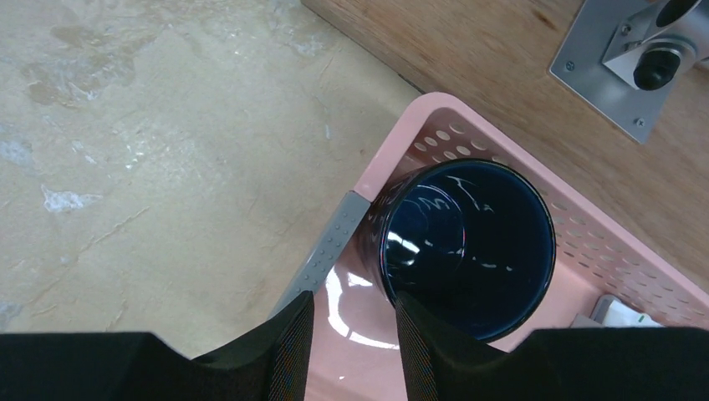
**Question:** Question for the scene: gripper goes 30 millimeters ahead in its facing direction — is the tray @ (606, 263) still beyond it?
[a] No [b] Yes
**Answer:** [b]

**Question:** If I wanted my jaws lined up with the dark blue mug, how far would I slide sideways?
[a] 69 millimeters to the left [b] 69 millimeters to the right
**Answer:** [b]

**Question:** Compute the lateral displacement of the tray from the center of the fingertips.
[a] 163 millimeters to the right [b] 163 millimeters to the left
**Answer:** [a]

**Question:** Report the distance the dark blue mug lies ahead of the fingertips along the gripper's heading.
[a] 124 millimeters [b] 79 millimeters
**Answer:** [b]

